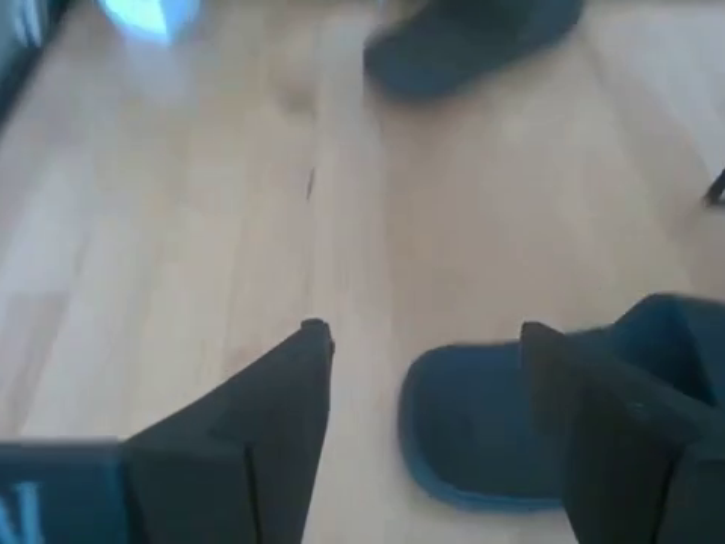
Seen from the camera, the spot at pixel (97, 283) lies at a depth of 29 centimeters.
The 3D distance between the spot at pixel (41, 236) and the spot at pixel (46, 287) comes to 4 centimeters.
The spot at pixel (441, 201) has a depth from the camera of 33 centimeters.
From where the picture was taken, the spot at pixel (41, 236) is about 32 centimeters away.
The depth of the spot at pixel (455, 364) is 24 centimeters.
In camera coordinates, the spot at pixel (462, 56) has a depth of 39 centimeters.
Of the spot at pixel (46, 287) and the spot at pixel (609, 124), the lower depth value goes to the spot at pixel (46, 287).
